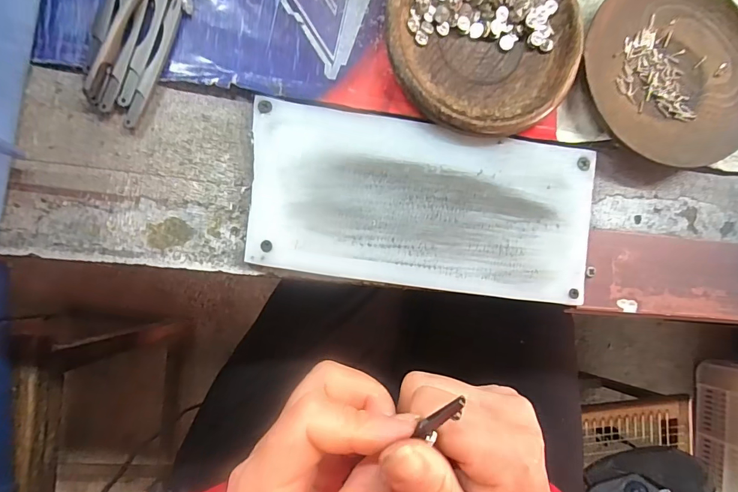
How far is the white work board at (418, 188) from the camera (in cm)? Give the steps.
Endpoints: (251, 183), (590, 227)
True size: about 19.8 cm
Apparent size = sqrt((590 - 251)^2 + (227 - 183)^2) = 342 px
Focal length: about 410 px
Depth = focal length * true size / apparent size = 410 * 19.8 / 342 = 23.7 cm
